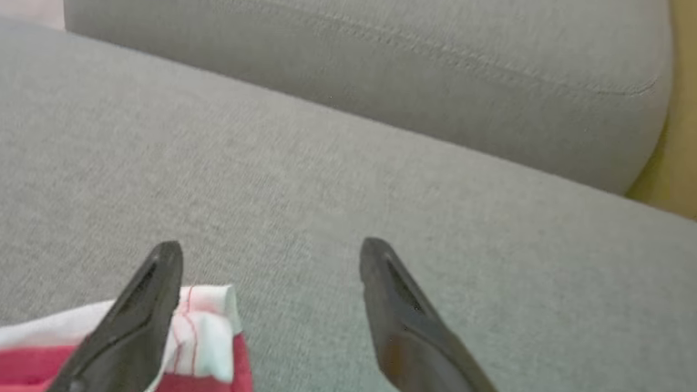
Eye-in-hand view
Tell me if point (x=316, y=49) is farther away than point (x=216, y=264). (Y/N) Y
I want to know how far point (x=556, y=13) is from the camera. 37.1cm
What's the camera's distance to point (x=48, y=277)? 16.8cm
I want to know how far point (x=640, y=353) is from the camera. 18.8cm
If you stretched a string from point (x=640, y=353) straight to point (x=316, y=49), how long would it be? 28.8cm
